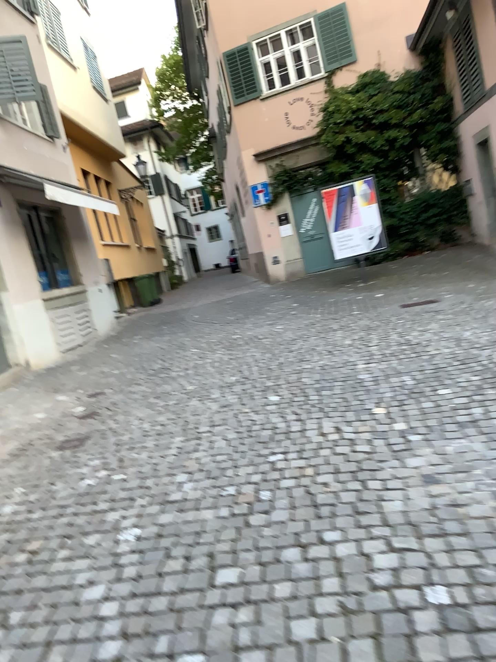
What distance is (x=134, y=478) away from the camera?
3404 millimetres

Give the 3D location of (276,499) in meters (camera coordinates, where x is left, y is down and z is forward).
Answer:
(-0.15, 0.90, 2.83)

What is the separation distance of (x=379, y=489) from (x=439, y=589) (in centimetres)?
78

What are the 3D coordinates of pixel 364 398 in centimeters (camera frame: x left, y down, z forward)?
(-88, 56, 412)

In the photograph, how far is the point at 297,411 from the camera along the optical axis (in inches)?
162

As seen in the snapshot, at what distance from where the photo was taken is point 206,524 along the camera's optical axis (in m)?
2.70

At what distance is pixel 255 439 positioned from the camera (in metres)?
3.70

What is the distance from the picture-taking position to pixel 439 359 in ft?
15.4

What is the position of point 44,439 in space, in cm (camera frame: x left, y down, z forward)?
(164, 94, 443)

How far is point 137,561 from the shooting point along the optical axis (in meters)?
2.50

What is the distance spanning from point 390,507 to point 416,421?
3.52ft

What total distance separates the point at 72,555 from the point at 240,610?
1.03m

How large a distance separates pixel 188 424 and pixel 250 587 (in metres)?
2.18

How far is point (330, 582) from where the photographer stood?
82.7 inches

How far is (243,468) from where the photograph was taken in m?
3.28

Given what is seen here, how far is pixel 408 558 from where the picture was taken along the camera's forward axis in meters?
2.16

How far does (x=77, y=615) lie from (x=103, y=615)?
11 cm
